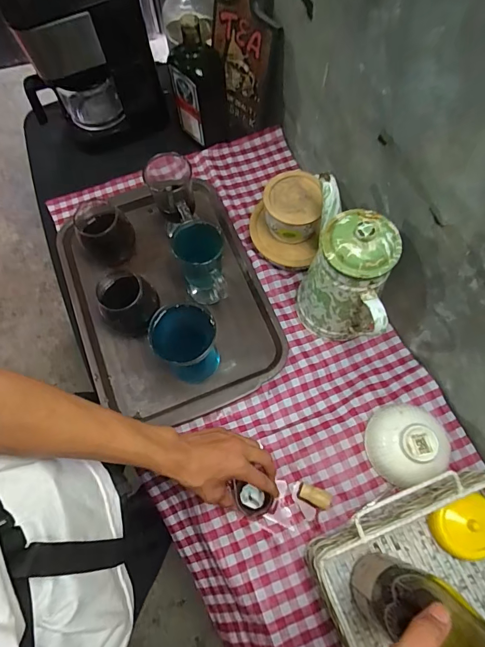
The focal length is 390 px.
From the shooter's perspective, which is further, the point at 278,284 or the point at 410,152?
the point at 278,284

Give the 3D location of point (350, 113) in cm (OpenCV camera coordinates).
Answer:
(14.9, -29.1, 54.1)

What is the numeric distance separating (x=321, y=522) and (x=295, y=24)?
71.3cm

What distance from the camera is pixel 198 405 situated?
0.59m

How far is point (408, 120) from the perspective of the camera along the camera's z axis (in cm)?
43.9

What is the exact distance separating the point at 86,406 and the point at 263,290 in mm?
377

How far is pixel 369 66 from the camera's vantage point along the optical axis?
18.39 inches

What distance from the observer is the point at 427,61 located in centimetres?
38.5

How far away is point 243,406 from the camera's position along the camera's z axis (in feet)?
1.99

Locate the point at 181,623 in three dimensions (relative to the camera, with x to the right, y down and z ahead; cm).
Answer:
(-17.1, 84.4, 109.7)

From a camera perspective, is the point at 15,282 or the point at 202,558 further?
the point at 15,282

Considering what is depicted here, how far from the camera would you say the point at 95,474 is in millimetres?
418

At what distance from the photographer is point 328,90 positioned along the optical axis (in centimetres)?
58.1

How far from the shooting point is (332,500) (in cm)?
52.5

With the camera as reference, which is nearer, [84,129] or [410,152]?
[410,152]

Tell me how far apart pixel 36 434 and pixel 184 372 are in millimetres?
304

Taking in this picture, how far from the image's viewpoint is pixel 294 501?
20.89 inches

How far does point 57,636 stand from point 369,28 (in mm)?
674

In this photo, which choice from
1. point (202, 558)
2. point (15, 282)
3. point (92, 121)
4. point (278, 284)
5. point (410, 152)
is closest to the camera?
point (410, 152)

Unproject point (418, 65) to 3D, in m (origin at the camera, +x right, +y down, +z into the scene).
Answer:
(0.179, -0.262, 0.396)

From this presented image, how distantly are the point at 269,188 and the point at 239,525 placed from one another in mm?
495

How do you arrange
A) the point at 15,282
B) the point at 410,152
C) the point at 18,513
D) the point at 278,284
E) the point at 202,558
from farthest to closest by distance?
the point at 15,282, the point at 278,284, the point at 202,558, the point at 410,152, the point at 18,513

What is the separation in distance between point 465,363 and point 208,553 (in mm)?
431
